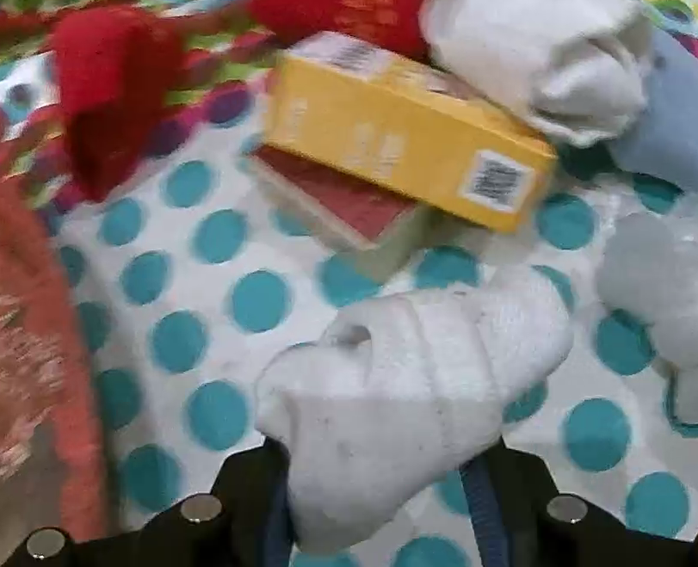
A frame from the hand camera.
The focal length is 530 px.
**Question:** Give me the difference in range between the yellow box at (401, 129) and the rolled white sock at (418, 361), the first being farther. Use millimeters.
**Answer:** The yellow box at (401, 129) is 52 mm farther back.

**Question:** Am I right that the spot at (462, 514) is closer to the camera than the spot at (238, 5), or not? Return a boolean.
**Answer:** True

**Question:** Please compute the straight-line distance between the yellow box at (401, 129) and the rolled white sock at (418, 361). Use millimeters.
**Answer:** About 78 mm, straight-line.

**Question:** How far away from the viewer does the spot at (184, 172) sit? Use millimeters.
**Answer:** The camera is 221 mm from the spot at (184, 172).

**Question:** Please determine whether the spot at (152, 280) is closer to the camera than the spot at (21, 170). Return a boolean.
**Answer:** True

